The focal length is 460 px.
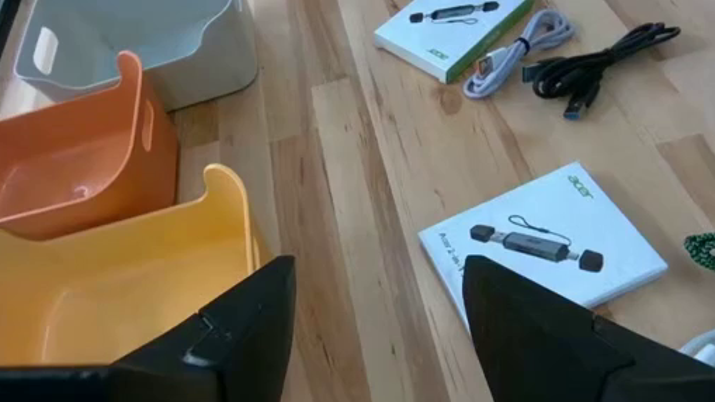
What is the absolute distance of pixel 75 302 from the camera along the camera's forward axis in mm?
330

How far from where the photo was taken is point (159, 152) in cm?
34.6

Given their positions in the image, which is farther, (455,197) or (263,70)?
(263,70)

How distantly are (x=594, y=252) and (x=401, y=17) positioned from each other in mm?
264

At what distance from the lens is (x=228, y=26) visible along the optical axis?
0.37 metres

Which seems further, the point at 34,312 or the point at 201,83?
the point at 201,83

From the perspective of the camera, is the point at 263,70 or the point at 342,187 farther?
the point at 263,70

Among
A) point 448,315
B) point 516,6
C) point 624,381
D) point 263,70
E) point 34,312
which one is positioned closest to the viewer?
point 624,381

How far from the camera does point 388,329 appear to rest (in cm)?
28.3

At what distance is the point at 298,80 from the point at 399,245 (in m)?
0.19

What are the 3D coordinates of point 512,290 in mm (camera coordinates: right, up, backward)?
(29, -17, -87)

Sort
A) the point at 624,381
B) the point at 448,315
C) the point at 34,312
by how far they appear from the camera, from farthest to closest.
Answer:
the point at 34,312 → the point at 448,315 → the point at 624,381

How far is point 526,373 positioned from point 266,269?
54mm

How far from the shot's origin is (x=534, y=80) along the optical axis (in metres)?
0.34

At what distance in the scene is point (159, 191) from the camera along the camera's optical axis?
1.098 ft

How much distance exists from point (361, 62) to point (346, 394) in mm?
277

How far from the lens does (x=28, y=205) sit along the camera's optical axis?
0.39 metres

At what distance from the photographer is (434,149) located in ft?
1.13

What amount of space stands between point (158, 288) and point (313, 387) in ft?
0.45

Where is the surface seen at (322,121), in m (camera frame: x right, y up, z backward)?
(-0.030, 0.067, -0.382)

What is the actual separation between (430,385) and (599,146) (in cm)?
19.9

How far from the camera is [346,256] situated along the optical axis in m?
0.31

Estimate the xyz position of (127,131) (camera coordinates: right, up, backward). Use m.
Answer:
(-0.209, 0.063, -0.407)
